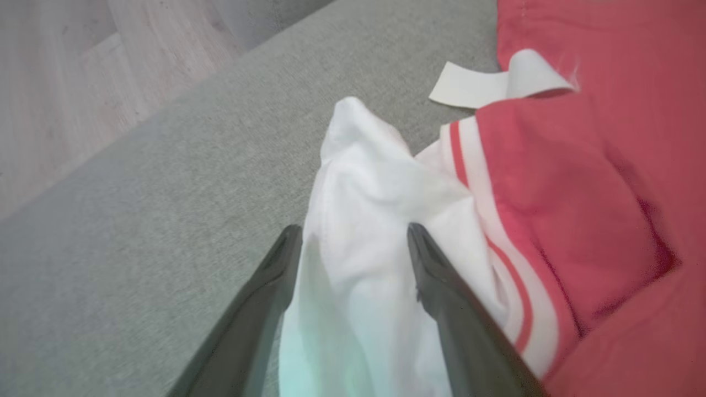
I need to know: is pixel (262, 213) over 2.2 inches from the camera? Yes.
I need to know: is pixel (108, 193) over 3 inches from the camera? Yes.
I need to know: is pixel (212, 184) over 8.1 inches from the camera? No.
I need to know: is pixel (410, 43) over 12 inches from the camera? No.
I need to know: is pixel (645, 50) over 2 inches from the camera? Yes.
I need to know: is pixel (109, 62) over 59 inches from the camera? No.
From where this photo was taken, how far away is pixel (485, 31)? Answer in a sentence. Its depth is about 5.9 inches.
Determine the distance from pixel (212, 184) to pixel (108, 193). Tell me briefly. Roughly 2.8 inches.
